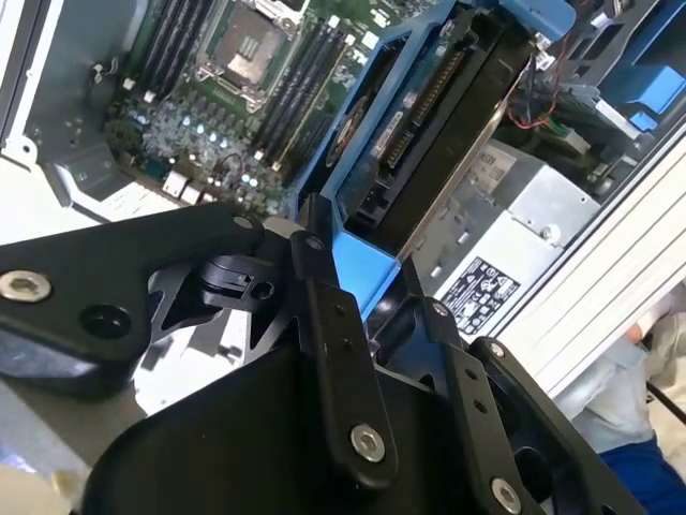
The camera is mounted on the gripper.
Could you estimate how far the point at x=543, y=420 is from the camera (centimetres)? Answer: The camera is 9.6 cm from the point at x=543, y=420.
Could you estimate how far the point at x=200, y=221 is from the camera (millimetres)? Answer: The point at x=200, y=221 sits about 97 mm away.
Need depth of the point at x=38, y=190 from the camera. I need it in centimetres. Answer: The camera is 30.5 cm from the point at x=38, y=190.
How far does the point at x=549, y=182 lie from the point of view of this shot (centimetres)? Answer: Depth: 32.0 cm.
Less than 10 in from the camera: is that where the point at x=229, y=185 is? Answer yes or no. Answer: No
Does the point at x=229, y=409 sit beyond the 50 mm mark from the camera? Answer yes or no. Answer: Yes
